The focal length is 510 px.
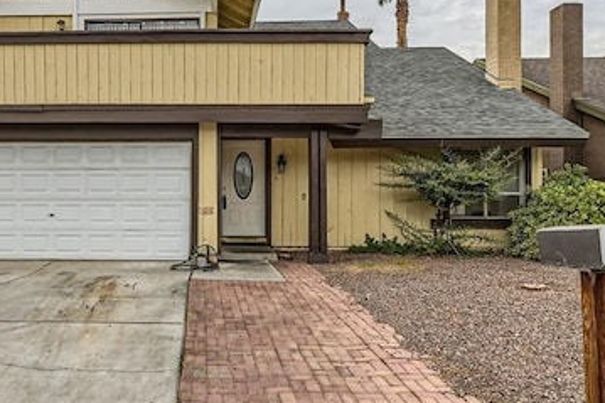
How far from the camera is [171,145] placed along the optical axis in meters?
8.90

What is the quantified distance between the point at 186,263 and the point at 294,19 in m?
11.6

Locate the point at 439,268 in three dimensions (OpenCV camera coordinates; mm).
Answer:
(2304, 1149, 9502)

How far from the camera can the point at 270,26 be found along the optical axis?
14970 millimetres

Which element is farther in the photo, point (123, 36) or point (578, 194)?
point (578, 194)

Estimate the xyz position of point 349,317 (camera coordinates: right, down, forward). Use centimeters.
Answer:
(48, 128, 594)

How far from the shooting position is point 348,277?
328 inches

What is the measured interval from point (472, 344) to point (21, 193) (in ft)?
24.7

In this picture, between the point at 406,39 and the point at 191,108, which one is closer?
the point at 191,108

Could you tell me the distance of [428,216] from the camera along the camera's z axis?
11.8 meters

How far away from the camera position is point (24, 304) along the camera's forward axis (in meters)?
5.68

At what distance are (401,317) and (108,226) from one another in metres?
5.34

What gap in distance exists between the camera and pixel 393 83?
13726 mm

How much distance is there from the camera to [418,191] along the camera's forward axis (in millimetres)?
11342

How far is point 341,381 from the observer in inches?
162

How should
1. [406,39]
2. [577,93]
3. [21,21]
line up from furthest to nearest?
[406,39]
[577,93]
[21,21]

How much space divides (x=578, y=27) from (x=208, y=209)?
13.4 m

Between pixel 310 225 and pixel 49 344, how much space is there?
5.72 m

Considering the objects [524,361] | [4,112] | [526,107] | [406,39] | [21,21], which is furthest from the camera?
[406,39]

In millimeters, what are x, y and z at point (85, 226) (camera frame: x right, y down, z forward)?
(-3881, 451, 8705)

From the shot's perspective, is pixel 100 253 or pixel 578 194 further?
pixel 578 194

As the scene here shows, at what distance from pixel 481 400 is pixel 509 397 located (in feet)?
0.74

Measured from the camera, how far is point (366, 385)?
4.09m
